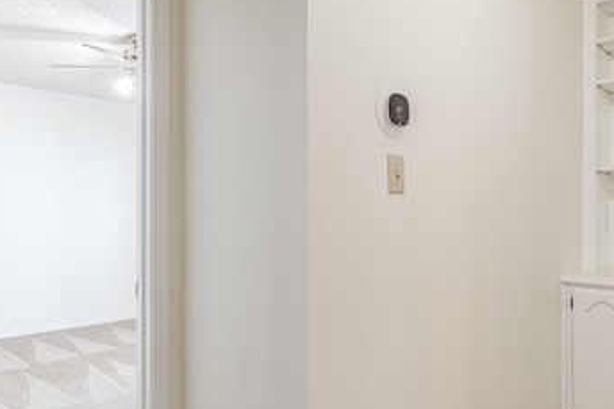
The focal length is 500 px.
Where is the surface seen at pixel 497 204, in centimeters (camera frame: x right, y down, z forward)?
(86, 0, 215)

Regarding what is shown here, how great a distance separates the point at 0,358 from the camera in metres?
4.81

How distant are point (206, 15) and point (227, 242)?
831mm

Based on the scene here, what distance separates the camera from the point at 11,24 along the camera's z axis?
3.80 metres

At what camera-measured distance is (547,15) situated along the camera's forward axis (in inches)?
99.3

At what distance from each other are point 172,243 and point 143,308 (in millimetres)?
263

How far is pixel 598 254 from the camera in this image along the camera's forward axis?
2839 millimetres

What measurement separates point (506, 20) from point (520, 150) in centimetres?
61

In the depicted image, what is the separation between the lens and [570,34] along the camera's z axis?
2714mm

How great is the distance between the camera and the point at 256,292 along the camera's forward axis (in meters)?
1.62

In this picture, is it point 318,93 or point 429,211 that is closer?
point 318,93

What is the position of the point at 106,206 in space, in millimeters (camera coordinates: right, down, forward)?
(-2398, 27, 6354)

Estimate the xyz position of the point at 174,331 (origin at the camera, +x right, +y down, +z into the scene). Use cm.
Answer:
(-50, 49, 198)

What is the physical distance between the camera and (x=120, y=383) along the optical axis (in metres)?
3.96

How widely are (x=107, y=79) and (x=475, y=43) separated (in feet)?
14.0

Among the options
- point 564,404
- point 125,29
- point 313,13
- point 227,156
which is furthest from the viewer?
point 125,29

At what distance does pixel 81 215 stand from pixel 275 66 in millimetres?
5288

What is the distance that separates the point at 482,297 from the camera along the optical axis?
2.05 m

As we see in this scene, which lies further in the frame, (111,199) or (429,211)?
(111,199)

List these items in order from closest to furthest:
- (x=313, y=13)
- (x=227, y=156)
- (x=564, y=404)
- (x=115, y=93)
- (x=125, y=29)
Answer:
1. (x=313, y=13)
2. (x=227, y=156)
3. (x=564, y=404)
4. (x=125, y=29)
5. (x=115, y=93)

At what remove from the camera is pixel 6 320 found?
5584 millimetres

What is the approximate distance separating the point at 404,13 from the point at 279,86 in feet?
1.87

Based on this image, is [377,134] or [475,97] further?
[475,97]
